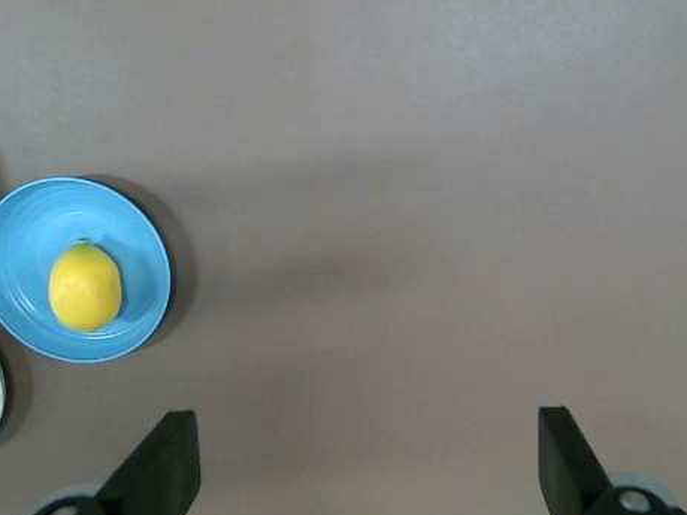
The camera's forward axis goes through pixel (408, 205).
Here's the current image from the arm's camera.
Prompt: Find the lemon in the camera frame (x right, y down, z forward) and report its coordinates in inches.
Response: [-12.4, 2.7, 22.0]

